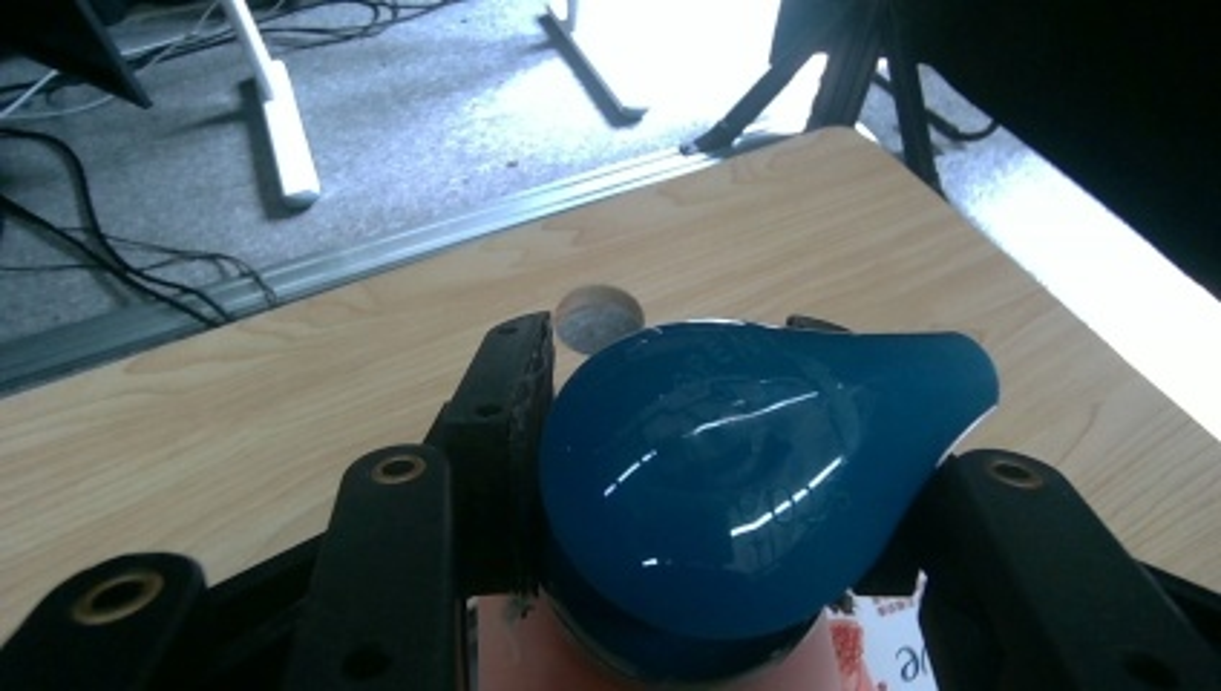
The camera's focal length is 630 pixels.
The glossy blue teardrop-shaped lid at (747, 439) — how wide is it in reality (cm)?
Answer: about 4.6 centimetres
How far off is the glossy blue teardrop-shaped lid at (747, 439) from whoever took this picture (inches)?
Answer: about 2.9 inches
